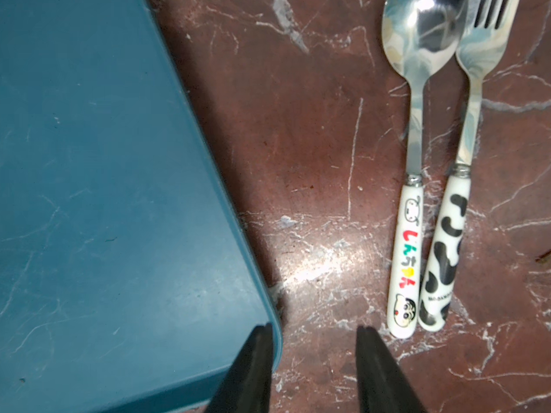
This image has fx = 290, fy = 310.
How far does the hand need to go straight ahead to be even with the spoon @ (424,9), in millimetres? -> About 76 mm.
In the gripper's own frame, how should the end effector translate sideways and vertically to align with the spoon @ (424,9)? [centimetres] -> Move the gripper 4.6 cm to the right and 9.2 cm up.
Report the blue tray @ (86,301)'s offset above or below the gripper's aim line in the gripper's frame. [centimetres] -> Shift 5.0 cm down.
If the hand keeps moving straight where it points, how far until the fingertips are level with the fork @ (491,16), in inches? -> 3.5 in more.
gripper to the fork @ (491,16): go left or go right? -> I'm going with right.
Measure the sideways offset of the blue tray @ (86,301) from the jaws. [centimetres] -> Best guess: 13.3 cm to the left.
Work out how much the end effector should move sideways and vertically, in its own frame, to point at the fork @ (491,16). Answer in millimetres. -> The sideways and vertical offset from the gripper's axis to the fork @ (491,16) is 81 mm to the right and 89 mm up.
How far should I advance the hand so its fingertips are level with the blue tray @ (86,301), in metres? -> It's 0.058 m.
